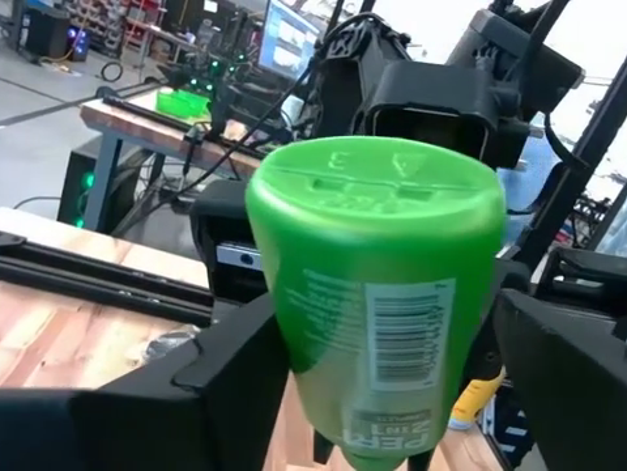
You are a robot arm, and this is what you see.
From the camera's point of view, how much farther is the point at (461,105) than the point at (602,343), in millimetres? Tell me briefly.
85 mm.
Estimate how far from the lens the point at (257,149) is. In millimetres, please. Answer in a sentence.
I'd estimate 1792 mm.
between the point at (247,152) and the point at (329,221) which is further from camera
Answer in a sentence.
The point at (247,152) is further.
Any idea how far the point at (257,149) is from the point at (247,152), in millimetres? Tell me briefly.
72 mm
